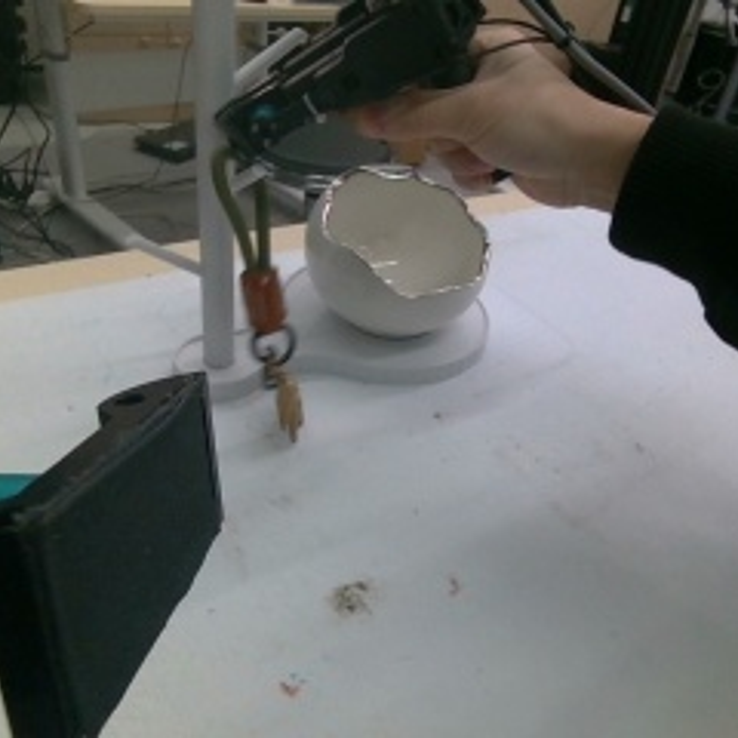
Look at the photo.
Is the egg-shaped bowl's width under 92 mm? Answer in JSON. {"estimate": false}
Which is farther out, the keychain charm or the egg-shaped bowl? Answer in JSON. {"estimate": "egg-shaped bowl"}
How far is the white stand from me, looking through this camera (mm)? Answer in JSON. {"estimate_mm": 375}
